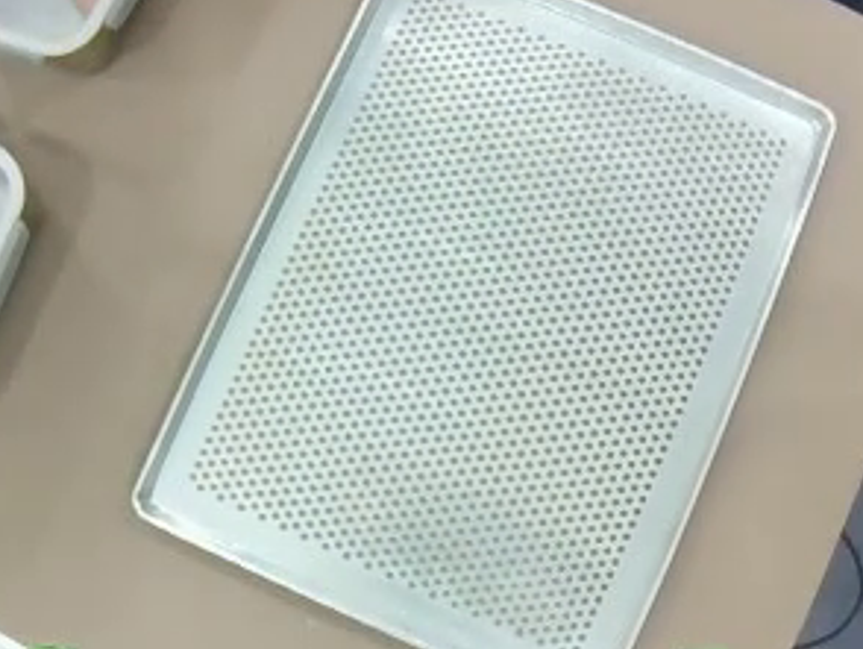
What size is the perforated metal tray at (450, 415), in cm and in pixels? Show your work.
Real span ≈ 40.6 cm
Opposite edges: (361, 618), (627, 23)
Span in the image = √((627 - 361)² + (618 - 23)²) = 652 px
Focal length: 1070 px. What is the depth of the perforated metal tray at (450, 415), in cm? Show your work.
Distance from the camera = focal length · real span / span in the image = 1070 · 40.6 / 652 = 66.6 cm
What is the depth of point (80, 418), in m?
0.65
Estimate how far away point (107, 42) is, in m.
0.65
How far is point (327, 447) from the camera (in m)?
0.63
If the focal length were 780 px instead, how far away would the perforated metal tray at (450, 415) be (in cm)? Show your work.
Distance from the camera = focal length · real span / span in the image = 780 · 40.6 / 652 = 48.6 cm
